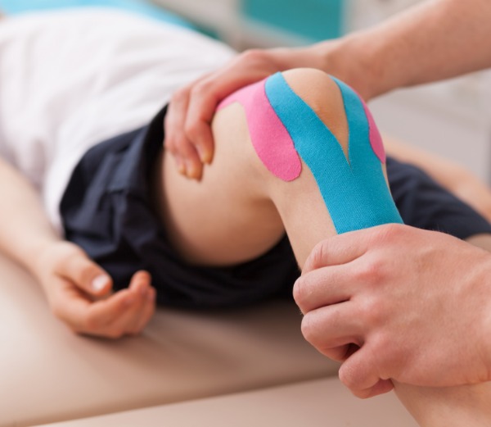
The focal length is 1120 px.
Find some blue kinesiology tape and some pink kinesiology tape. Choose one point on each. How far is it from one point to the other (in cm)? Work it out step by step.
Blue kinesiology tape: pixel (331, 163), depth: about 83.3 cm
Pink kinesiology tape: pixel (267, 132), depth: about 86.7 cm
Difference across the image: about 5.3 cm
Depth difference = 86.7 - 83.3 = 3.4 cm
Distance = sqrt(difference across the image^2 + depth difference^2) = sqrt(5.3^2 + 3.4^2) = 6.3 cm
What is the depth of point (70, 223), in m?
1.08
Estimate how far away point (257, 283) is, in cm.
101.2
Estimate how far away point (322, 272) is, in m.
0.77
